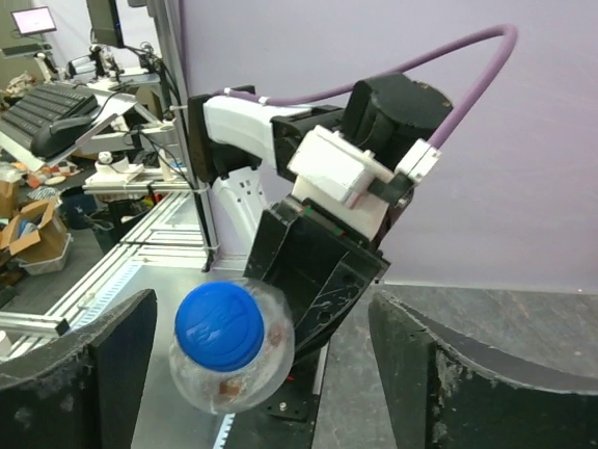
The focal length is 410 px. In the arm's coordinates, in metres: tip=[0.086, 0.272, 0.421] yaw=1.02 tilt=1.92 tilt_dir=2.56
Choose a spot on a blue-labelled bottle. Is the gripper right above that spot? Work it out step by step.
Blue-labelled bottle: pixel (232, 352)
Going straight down, the gripper lands at: (263, 307)
Error right in the image ≈ -0.012 m
Error up in the image ≈ -0.013 m
Image right, in the arm's axes = (cos(yaw), sin(yaw)) = (cos(1.02), sin(1.02)) = (0.523, 0.852)
Image up, in the arm's axes = (-sin(yaw), cos(yaw)) = (-0.852, 0.523)
Move = error right × image right + error up × image up = -0.012 × (0.523, 0.852) + (-0.013) × (-0.852, 0.523) = (0.005, -0.017) m
Target = tip + move = (0.086, 0.272) + (0.005, -0.017) = (0.091, 0.255) m
Distance to move = √(0.005² + (-0.017)²) = 0.018 m
Lined up (within 0.02 m)? 0.018 < 0.02, so yes
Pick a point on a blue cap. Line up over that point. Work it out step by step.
Blue cap: pixel (220, 327)
Going straight down, the gripper lands at: (263, 307)
Error right in the image ≈ -0.015 m
Error up in the image ≈ -0.008 m
Image right, in the arm's axes = (cos(yaw), sin(yaw)) = (cos(1.02), sin(1.02)) = (0.523, 0.852)
Image up, in the arm's axes = (-sin(yaw), cos(yaw)) = (-0.852, 0.523)
Move = error right × image right + error up × image up = -0.015 × (0.523, 0.852) + (-0.008) × (-0.852, 0.523) = (-0.001, -0.017) m
Target = tip + move = (0.086, 0.272) + (-0.001, -0.017) = (0.085, 0.255) m
Distance to move = √((-0.001)² + (-0.017)²) = 0.017 m
Lined up before the move (within 0.02 m)? 0.017 < 0.02, so yes
